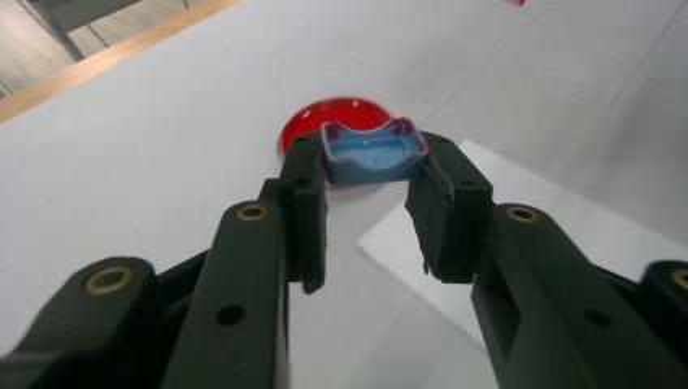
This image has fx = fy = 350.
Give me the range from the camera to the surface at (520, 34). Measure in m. roughly 0.306 metres
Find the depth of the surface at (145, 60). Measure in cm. roughly 34.9 centimetres
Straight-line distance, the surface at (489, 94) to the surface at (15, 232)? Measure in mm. roughly 335 millimetres
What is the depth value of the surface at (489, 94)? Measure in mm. roughly 260 millimetres
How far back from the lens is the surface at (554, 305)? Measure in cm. roughly 5.1 centimetres
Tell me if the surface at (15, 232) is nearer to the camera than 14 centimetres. no
